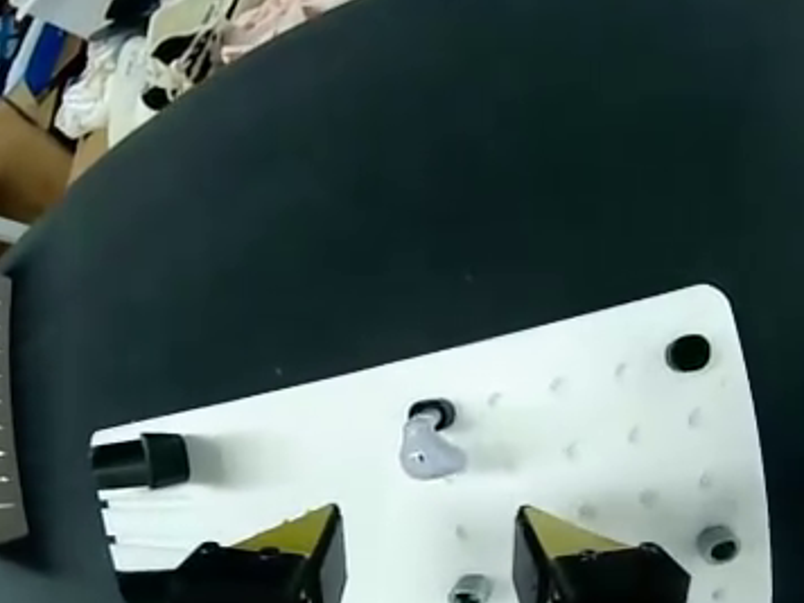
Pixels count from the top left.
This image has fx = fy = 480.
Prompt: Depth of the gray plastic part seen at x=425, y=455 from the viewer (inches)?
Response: 4.6

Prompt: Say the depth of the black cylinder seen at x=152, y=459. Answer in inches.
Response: 6.2

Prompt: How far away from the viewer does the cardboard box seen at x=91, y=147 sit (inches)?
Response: 25.7

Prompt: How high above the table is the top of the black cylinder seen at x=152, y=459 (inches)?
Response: 1.4

